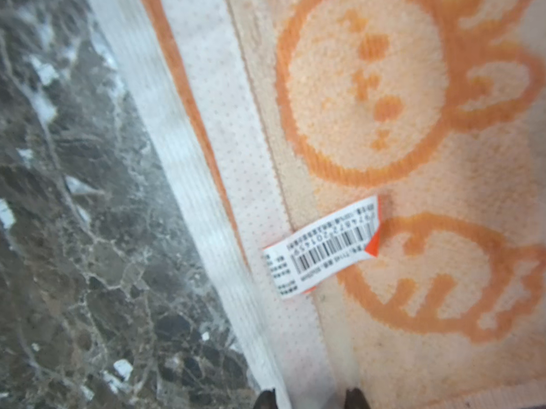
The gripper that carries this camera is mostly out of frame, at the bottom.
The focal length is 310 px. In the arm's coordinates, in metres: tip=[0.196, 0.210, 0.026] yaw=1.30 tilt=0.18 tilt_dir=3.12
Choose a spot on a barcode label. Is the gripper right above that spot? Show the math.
Barcode label: at (324, 247)
Spot straight below the gripper: (307, 372)
Gap right in the picture: about 0.005 m
Gap up in the picture: about 0.045 m
Picture right, in the arm's axes = (cos(yaw), sin(yaw)) = (cos(1.30), sin(1.30)) = (0.267, 0.964)
Picture up, in the arm's axes = (-sin(yaw), cos(yaw)) = (-0.964, 0.267)
Move = gap right * picture right + gap up * picture up = 0.005 * (0.267, 0.964) + 0.045 * (-0.964, 0.267) = (-0.042, 0.017) m
New position = tip + move = (0.196, 0.210) + (-0.042, 0.017) = (0.154, 0.227) m
Length of the move = sqrt((-0.042)^2 + 0.017^2) = 0.045 m
Lined up (within 0.02 m)? 0.045 >= 0.02, so no
